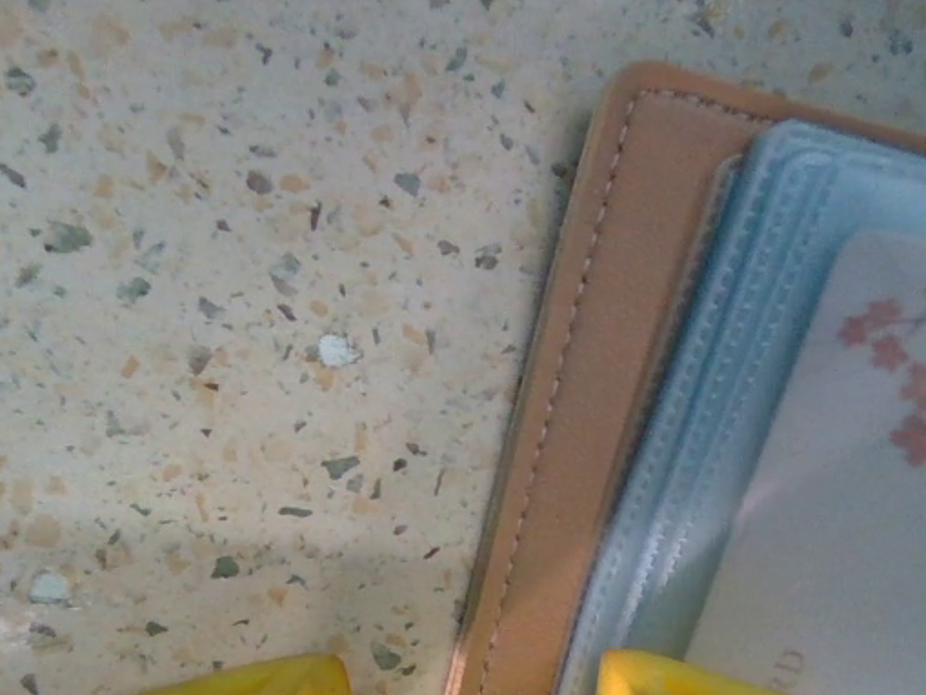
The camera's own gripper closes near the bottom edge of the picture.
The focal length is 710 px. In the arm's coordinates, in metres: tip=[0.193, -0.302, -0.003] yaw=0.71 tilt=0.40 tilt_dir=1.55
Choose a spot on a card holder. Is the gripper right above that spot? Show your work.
Card holder: pixel (572, 448)
Going straight down, the gripper lands at: (462, 686)
Gap right in the picture ≈ 0.012 m
Gap up in the picture ≈ 0.033 m
Picture right, in the arm's axes = (cos(yaw), sin(yaw)) = (cos(0.71), sin(0.71)) = (0.758, 0.652)
Picture up, in the arm's axes = (-sin(yaw), cos(yaw)) = (-0.652, 0.758)
Move = gap right × picture right + gap up × picture up = 0.012 × (0.758, 0.652) + 0.033 × (-0.652, 0.758) = (-0.012, 0.033) m
Goal = tip + move = (0.193, -0.302) + (-0.012, 0.033) = (0.181, -0.269) m
Distance to move = √((-0.012)² + 0.033²) = 0.035 m
Lined up (within 0.02 m)? 0.035 ≥ 0.02, so no
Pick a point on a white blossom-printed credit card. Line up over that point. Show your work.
White blossom-printed credit card: pixel (908, 539)
Going straight down, the gripper lands at: (462, 686)
Gap right in the picture ≈ 0.054 m
Gap up in the picture ≈ 0.021 m
Picture right, in the arm's axes = (cos(yaw), sin(yaw)) = (cos(0.71), sin(0.71)) = (0.758, 0.652)
Picture up, in the arm's axes = (-sin(yaw), cos(yaw)) = (-0.652, 0.758)
Move = gap right × picture right + gap up × picture up = 0.054 × (0.758, 0.652) + 0.021 × (-0.652, 0.758) = (0.027, 0.051) m
Goal = tip + move = (0.193, -0.302) + (0.027, 0.051) = (0.220, -0.251) m
Distance to move = √(0.027² + 0.051²) = 0.058 m
Lined up before the move (within 0.02 m)? 0.058 ≥ 0.02, so no
